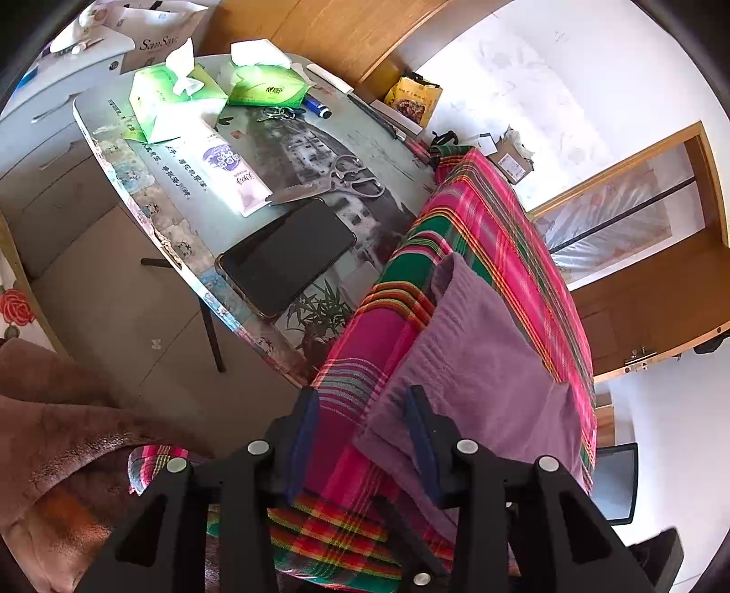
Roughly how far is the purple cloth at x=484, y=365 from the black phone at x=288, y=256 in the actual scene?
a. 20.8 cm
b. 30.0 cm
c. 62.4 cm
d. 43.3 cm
a
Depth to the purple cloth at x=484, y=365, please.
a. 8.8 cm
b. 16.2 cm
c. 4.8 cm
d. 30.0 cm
b
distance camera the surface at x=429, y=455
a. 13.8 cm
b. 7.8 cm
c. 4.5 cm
b
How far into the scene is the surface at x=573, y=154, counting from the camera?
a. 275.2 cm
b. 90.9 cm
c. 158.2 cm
b
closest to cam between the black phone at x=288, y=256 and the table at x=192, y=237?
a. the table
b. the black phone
a
